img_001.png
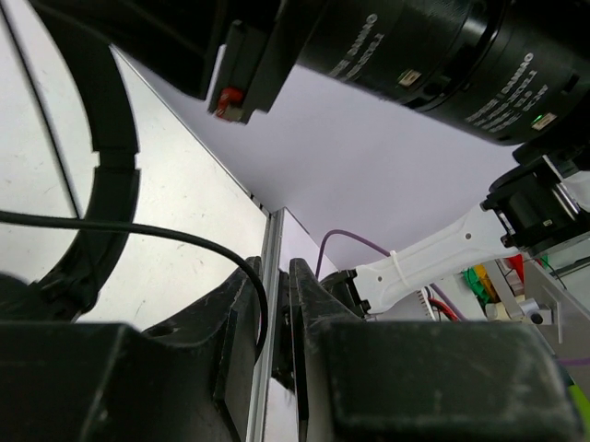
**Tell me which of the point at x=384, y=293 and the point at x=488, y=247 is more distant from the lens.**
Farther: the point at x=384, y=293

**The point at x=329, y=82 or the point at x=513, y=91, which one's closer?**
The point at x=513, y=91 is nearer the lens.

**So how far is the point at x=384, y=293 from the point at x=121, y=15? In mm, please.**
That's roughly 428mm.

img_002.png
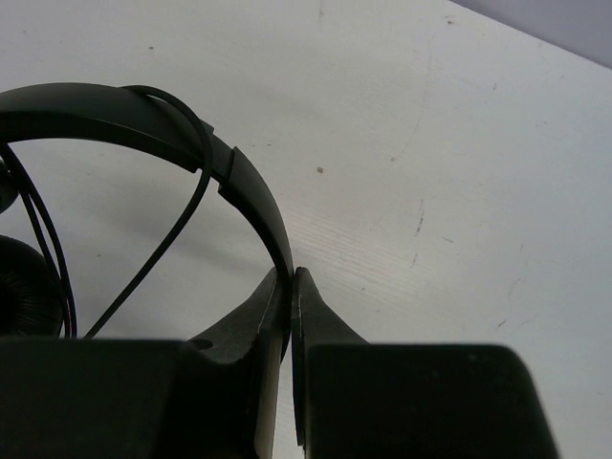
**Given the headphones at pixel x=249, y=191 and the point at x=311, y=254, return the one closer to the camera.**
Looks like the headphones at pixel x=249, y=191.

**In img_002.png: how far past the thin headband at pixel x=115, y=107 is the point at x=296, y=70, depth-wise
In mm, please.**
283mm more distance.

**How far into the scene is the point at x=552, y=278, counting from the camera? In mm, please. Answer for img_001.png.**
Roughly 816mm.

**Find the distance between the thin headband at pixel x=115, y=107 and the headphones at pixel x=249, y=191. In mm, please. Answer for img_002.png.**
Somewhere around 40mm.

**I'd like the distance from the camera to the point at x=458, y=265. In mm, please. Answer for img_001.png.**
Roughly 430mm from the viewpoint.

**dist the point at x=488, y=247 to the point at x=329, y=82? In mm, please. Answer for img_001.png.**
It comes to 381mm.

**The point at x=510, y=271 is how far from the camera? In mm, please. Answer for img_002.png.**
It's roughly 372mm from the lens.

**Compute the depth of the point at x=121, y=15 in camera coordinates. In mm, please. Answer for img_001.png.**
134mm.

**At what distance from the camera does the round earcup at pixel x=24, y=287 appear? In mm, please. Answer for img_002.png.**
Around 161mm.

